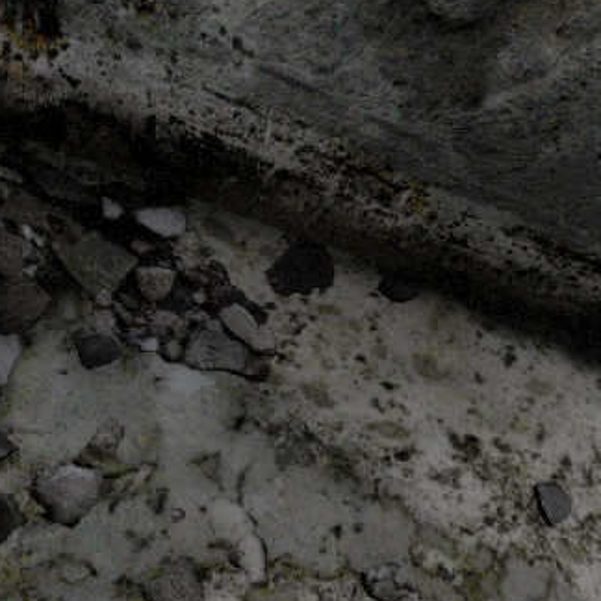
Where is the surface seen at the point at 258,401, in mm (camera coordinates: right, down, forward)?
(-159, 378, 2153)

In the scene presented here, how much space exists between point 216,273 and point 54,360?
0.81 m

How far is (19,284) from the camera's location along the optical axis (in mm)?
1944

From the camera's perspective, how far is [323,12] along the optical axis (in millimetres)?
2247

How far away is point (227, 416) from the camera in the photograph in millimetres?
2054

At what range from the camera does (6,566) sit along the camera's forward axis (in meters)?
1.43

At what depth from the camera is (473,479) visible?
2.31 meters

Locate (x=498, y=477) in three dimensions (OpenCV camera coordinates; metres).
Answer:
(0.75, 0.70, 2.36)

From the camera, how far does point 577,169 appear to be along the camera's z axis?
259 centimetres

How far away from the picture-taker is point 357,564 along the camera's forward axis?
1.87 meters

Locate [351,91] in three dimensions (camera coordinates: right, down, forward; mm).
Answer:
(161, -741, 2425)

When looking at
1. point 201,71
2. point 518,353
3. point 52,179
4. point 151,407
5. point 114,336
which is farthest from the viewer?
point 518,353

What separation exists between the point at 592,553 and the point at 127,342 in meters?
1.89

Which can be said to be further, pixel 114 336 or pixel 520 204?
pixel 520 204

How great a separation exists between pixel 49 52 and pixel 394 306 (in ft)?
5.77

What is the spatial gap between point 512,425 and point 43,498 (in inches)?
74.7

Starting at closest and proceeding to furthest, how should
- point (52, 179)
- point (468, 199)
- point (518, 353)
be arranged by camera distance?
1. point (52, 179)
2. point (468, 199)
3. point (518, 353)

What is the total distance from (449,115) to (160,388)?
147 cm

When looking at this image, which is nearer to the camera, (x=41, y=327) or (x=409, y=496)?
(x=41, y=327)

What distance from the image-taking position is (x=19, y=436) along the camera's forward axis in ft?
5.56

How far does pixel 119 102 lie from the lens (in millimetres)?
2487

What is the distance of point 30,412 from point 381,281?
169 centimetres

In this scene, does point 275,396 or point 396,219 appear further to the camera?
point 396,219
